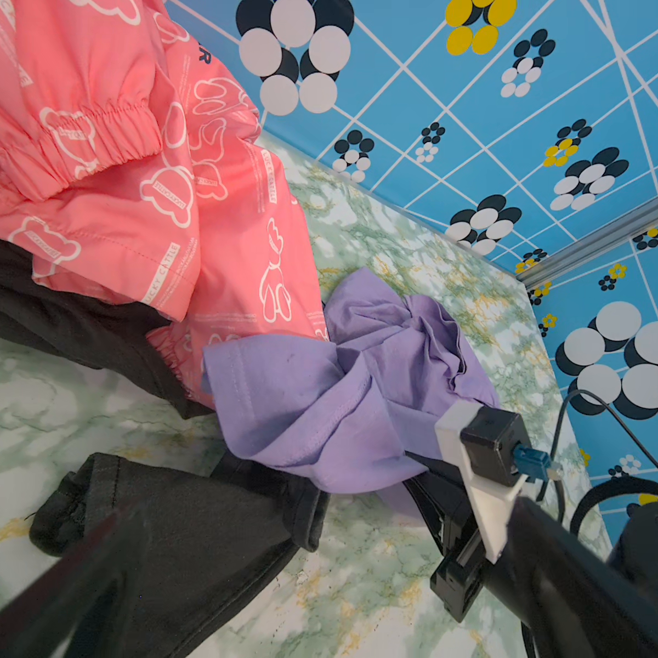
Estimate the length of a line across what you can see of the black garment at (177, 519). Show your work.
Actual span ≈ 13.5 cm
Opposite edges: (129, 461), (247, 604)
Apparent span = √((247 - 129)² + (604 - 461)²) = 185 px
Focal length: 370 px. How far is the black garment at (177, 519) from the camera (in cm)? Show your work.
Depth = focal length · actual span / apparent span = 370 · 13.5 / 185 = 27.0 cm
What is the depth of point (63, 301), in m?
0.229
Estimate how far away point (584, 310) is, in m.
0.821
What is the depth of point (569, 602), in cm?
7.3
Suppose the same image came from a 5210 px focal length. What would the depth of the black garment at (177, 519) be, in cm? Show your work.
Depth = focal length · actual span / apparent span = 5210 · 13.5 / 185 = 380.2 cm
